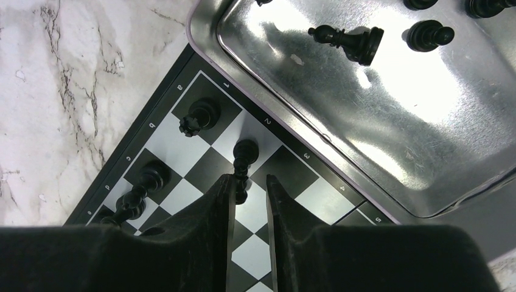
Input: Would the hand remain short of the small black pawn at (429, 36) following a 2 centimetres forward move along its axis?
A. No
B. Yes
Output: B
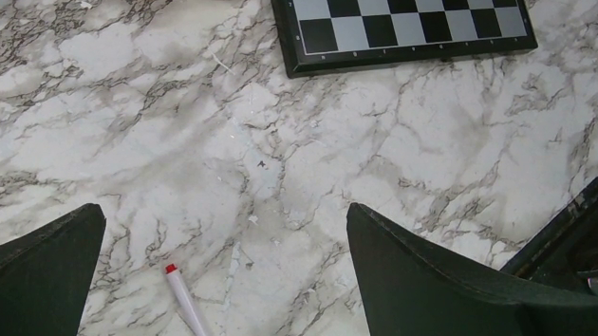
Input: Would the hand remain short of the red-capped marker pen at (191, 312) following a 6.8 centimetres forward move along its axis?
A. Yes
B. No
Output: B
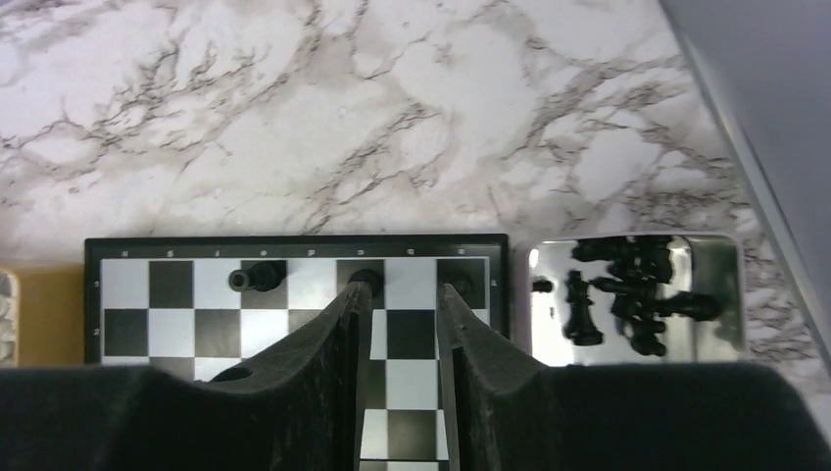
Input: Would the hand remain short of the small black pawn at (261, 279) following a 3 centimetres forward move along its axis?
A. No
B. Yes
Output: B
